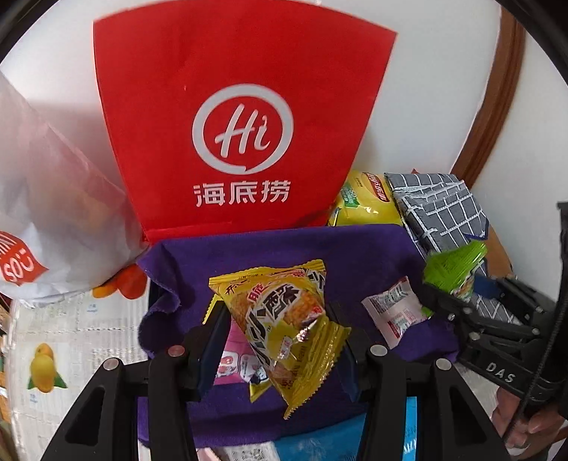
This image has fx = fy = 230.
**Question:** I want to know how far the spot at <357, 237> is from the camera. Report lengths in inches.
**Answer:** 11.7 in.

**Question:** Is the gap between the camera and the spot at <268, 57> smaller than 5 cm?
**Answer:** Nope.

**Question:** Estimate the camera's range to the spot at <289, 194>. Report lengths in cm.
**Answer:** 23.8 cm.

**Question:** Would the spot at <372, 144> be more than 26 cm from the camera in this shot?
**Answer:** Yep.

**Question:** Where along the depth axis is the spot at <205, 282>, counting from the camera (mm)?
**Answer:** 242 mm.

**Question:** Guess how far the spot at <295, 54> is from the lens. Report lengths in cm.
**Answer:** 13.2 cm.

